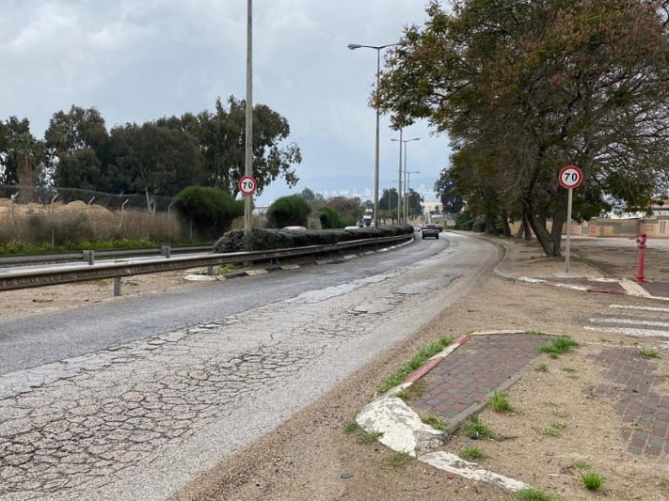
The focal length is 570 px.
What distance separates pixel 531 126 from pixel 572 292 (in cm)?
748

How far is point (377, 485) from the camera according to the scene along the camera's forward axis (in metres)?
3.53

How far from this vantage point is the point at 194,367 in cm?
630

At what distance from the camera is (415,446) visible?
397 cm

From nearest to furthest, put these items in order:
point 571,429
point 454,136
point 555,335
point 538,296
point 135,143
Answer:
1. point 571,429
2. point 555,335
3. point 538,296
4. point 454,136
5. point 135,143

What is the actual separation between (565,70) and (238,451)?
51.6 ft

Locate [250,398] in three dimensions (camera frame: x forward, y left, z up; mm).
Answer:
(5347, 781, -1376)

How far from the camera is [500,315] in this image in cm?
987

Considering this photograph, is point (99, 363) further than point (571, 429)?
Yes

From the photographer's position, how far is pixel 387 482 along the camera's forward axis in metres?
3.56

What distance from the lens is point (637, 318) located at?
977 centimetres

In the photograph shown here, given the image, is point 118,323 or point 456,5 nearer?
point 118,323

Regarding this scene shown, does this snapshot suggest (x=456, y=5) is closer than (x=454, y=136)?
Yes

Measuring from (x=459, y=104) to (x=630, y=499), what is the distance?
17594 millimetres

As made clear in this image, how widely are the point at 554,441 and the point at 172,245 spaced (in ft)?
97.1

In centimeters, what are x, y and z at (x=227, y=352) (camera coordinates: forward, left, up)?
(707, 132, -125)

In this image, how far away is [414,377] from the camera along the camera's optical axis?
5.47 meters

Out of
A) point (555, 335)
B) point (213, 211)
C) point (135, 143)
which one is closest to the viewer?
point (555, 335)

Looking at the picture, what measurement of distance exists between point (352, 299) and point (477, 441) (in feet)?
25.7

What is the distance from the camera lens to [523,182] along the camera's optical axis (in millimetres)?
20621

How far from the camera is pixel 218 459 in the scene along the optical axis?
158 inches

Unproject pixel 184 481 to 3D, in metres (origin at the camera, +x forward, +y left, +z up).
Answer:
(3.66, 0.96, -1.48)

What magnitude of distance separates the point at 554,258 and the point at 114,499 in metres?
21.3
